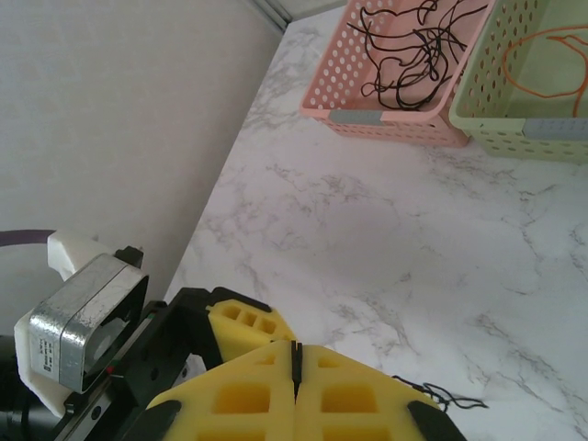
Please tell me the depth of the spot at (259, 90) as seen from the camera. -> 29.4 inches from the camera.
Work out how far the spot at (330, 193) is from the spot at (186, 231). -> Best guess: 15.4 inches.
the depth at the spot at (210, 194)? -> About 31.2 inches from the camera.
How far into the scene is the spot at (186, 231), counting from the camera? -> 30.3 inches, roughly.
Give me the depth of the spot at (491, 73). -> Estimated at 13.5 inches.
